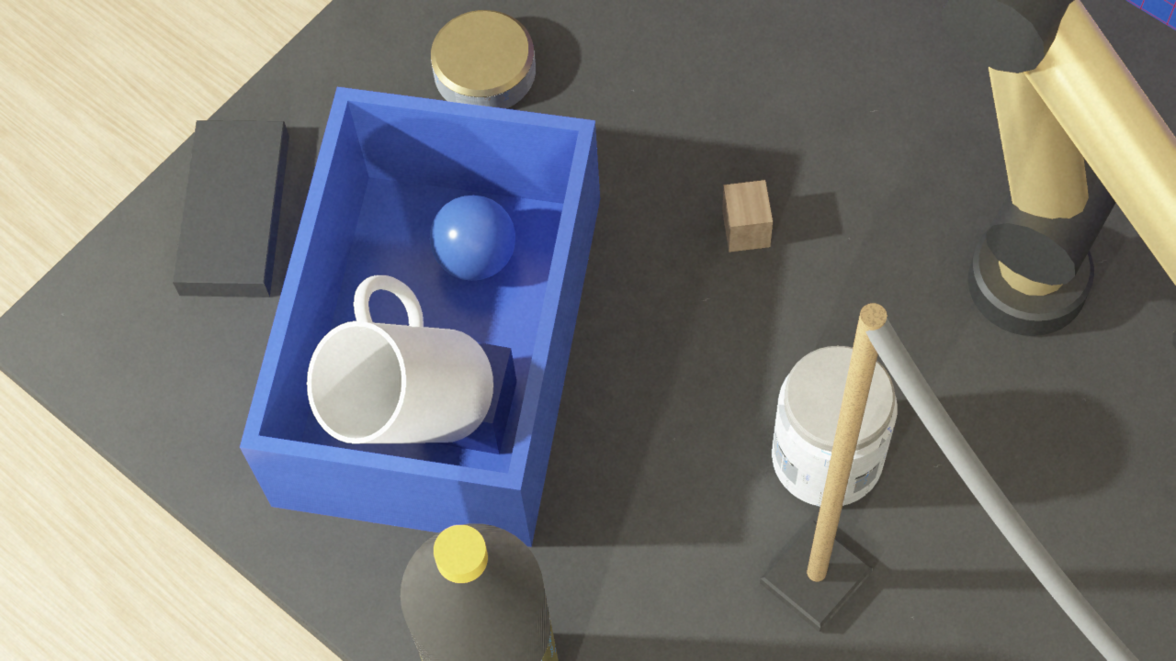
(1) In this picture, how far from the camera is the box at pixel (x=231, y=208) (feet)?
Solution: I'd estimate 5.1 feet.
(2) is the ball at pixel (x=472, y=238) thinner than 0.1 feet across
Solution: nope
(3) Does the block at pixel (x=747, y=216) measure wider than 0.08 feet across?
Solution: yep
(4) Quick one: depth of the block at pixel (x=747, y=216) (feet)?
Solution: Approximately 4.9 feet.
